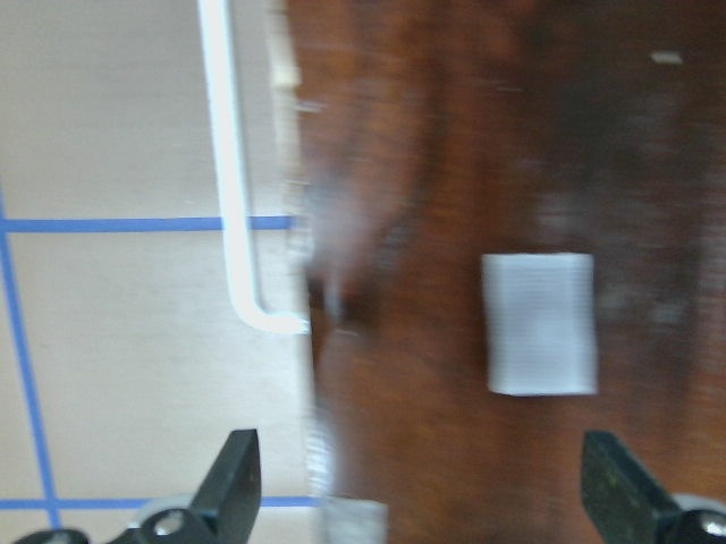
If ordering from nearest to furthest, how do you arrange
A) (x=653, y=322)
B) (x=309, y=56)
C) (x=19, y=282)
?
(x=309, y=56) → (x=653, y=322) → (x=19, y=282)

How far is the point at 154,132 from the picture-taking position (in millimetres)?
378

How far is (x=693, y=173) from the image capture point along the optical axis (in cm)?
18.9

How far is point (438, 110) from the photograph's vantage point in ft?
0.600

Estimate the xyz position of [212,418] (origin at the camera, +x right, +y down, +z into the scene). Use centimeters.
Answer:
(-13.1, 12.2, 43.6)

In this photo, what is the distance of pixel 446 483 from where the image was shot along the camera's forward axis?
0.212 m

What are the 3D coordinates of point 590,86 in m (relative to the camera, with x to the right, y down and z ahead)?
(0.075, -0.064, 0.183)

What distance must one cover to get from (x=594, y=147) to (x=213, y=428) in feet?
1.218

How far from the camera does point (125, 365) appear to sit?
423 millimetres

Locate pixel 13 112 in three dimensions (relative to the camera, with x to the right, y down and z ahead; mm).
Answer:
(-254, -112, 373)

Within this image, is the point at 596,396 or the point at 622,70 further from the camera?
the point at 596,396

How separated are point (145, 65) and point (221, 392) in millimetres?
252

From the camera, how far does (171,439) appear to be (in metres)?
0.441

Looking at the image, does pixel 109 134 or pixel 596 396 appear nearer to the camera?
pixel 596 396

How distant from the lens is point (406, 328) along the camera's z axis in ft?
0.651

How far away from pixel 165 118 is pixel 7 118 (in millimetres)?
112

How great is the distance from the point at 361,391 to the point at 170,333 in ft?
0.864

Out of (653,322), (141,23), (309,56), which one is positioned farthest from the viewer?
(141,23)

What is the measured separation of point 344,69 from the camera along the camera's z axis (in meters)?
0.179

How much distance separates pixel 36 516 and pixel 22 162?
30.6 centimetres

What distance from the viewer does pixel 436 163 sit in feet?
0.612

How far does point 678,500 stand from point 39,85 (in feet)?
1.418

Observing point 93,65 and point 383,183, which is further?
point 93,65
